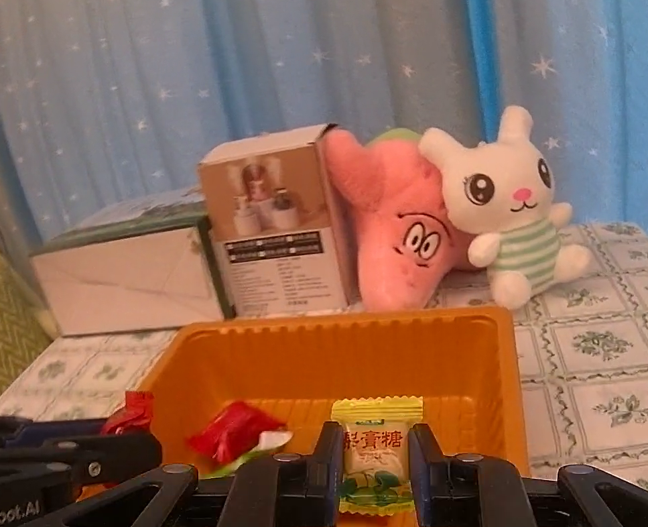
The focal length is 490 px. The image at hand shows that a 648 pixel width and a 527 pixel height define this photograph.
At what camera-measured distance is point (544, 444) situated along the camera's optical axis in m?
0.30

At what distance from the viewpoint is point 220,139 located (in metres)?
0.89

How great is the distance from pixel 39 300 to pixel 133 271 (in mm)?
1002

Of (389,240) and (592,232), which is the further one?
(592,232)

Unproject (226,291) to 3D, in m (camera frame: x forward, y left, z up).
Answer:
(0.569, 0.112, -0.031)

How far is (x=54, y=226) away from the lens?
48.82 inches

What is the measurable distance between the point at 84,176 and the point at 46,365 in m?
0.68

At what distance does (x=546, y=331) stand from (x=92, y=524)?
0.43m

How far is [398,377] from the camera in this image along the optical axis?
1.232 ft

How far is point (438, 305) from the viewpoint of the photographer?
0.50 metres

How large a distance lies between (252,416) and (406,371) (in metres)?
0.12

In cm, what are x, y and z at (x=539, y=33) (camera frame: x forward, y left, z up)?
(54.7, -26.3, 30.0)

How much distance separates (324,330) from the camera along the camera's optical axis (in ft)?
1.26

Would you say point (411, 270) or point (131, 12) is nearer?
point (411, 270)

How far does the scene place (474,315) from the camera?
34.7 centimetres

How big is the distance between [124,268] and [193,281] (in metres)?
0.09

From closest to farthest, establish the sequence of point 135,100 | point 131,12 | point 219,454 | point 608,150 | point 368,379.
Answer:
point 219,454 < point 368,379 < point 608,150 < point 131,12 < point 135,100

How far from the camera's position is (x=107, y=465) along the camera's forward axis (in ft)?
0.52

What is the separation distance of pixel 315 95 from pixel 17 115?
34.92 inches

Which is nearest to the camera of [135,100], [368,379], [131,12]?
[368,379]

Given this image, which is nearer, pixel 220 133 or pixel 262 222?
pixel 262 222

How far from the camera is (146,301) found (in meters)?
0.58

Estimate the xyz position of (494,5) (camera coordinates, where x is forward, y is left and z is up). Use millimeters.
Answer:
(553, -205, 334)
